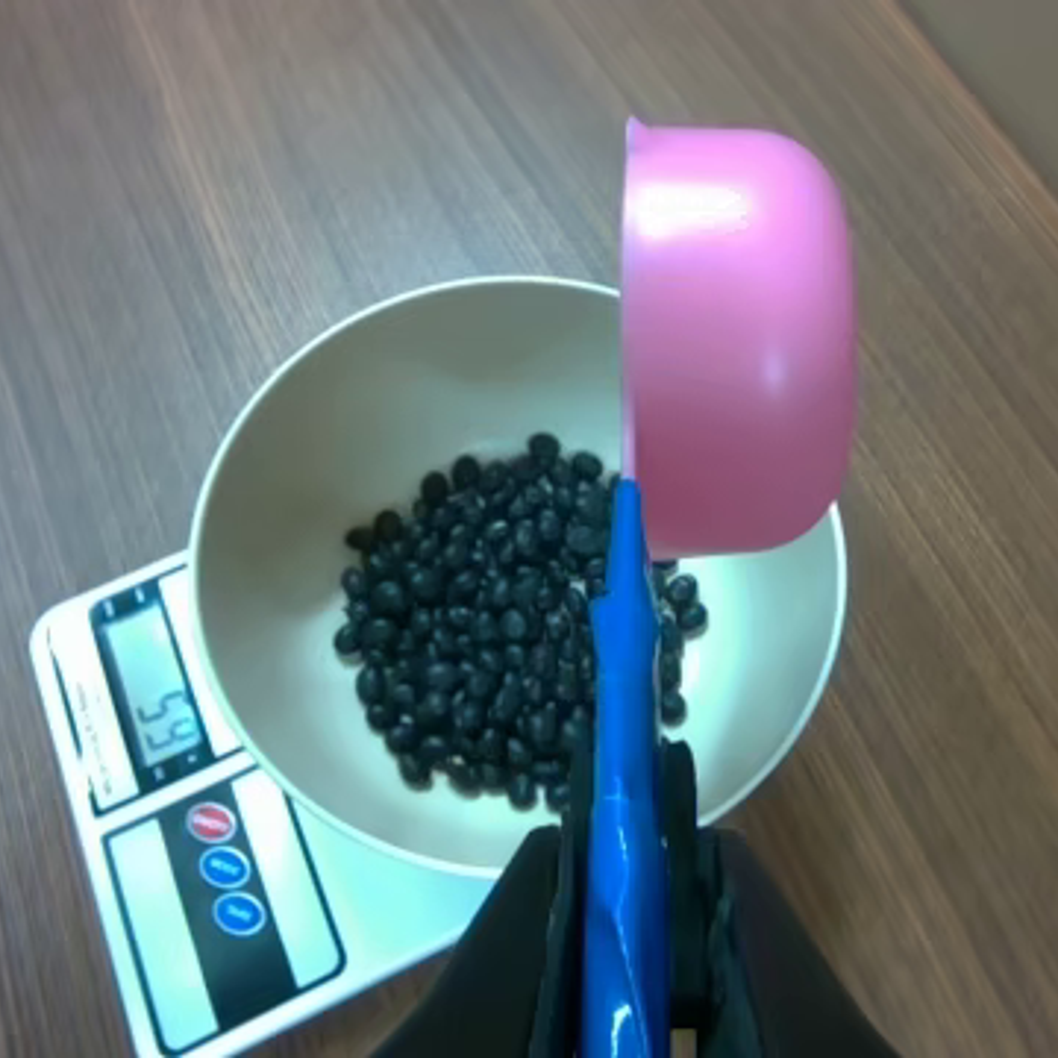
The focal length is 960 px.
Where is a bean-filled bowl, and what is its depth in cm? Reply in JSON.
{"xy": [401, 509], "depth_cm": 31.2}
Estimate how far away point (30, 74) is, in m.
0.43
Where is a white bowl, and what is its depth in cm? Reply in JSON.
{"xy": [465, 365], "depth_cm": 30.0}
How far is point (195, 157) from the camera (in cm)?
41.8
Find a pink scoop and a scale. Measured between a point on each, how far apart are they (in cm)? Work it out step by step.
Pink scoop: pixel (733, 245), depth ≈ 13.2 cm
Scale: pixel (263, 915), depth ≈ 27.7 cm
Difference across the image ≈ 19.6 cm
Depth difference = 27.7 − 13.2 = 14.5 cm
Distance = √(difference across the image² + depth difference²) = √(19.6² + 14.5²) = 24.4 cm
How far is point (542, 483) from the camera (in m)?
0.32
